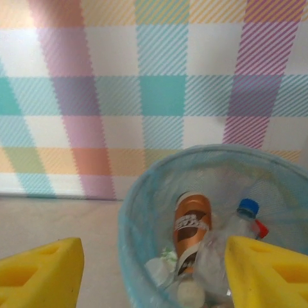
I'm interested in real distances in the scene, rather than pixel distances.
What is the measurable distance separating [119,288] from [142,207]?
0.913 ft

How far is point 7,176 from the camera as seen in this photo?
2.205ft

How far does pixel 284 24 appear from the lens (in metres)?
0.406

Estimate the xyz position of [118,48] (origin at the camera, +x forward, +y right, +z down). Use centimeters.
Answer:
(44.4, -6.3, -18.7)

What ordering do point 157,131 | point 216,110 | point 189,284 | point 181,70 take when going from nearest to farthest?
1. point 189,284
2. point 181,70
3. point 216,110
4. point 157,131

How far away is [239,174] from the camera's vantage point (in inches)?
15.77

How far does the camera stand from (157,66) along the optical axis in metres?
0.460

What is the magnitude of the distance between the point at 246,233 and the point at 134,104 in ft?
1.029

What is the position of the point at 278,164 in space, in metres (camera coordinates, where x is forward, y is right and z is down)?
(0.365, 0.179, 0.015)

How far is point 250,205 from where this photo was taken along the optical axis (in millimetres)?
412

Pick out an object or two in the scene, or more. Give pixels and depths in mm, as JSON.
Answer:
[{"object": "plaid wall", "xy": [165, 96], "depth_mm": 498}, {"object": "bin", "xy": [229, 150], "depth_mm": 389}]

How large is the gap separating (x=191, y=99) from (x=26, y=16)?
325mm

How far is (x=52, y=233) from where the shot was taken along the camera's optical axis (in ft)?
1.985

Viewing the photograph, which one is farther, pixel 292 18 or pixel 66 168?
pixel 66 168

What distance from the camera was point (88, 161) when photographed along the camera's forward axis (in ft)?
2.031

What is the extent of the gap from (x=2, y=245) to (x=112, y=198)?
0.930 ft

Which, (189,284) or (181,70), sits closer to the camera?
(189,284)

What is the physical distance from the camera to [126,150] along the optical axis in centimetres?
59.1
